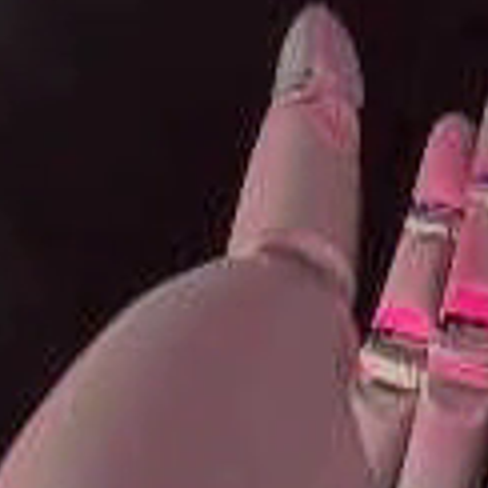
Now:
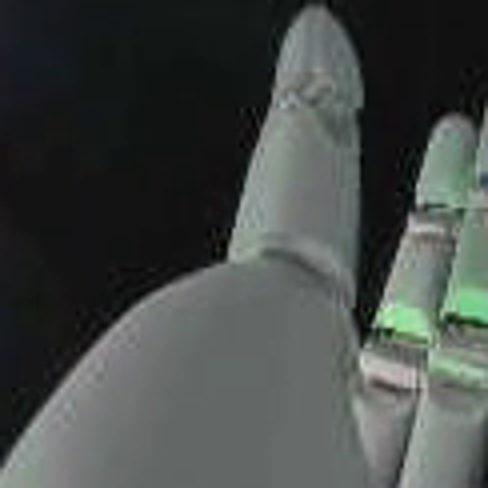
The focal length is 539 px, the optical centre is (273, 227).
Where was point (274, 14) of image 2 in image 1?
[275, 12]
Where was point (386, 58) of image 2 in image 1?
[385, 57]
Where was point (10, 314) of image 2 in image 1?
[11, 309]
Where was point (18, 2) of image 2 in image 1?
[20, 0]
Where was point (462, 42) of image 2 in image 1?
[460, 45]
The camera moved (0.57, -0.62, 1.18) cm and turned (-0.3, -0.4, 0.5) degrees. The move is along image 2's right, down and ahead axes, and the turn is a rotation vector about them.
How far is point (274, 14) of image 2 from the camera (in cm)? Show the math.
Match in image 1: (275, 12)
Lens distortion: too large to triangulate
Estimated depth ≈ 79.7 cm
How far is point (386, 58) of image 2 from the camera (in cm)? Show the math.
Match in image 1: (385, 57)
Lens distortion: too large to triangulate
Estimated depth ≈ 70.5 cm
